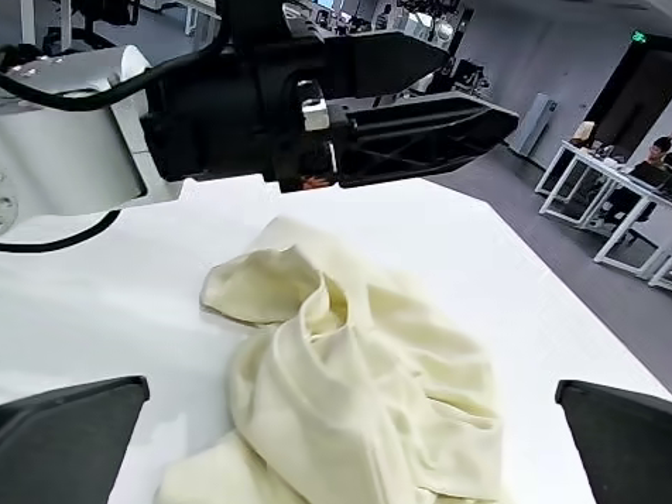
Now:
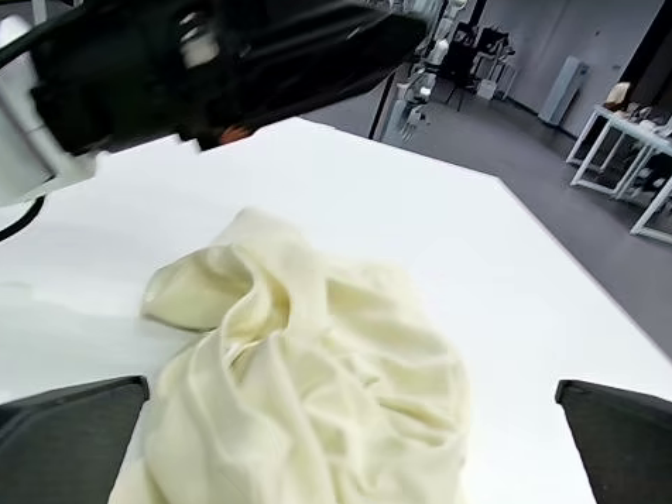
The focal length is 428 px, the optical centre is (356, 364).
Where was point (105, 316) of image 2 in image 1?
[170, 305]
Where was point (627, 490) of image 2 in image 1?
on the gripper
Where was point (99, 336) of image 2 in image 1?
[169, 322]
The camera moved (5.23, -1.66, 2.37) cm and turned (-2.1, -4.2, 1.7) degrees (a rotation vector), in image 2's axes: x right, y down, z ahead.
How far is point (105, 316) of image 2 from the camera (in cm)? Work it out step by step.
Same point in image 1: (170, 305)
Lens distortion: small
Without the rotation = (170, 305) rotated by (2.1, 4.2, -1.7) degrees = (203, 296)
Parallax in x = 203 - 105 = 98 px
Pixels from centre = 203 - 356 = -153 px
Depth = (focal length × move right - pixels from centre × move ahead) / parallax = (428 × 5.23 - (-153) × 2.37) / 98 = (2238.44 - (-362.61)) / 98 = 2601.05 / 98 = 26.5 cm
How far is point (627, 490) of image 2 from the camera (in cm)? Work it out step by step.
Same point in image 1: it moves with the camera, so can't triangulate
Estimated depth ≈ 7.6 cm
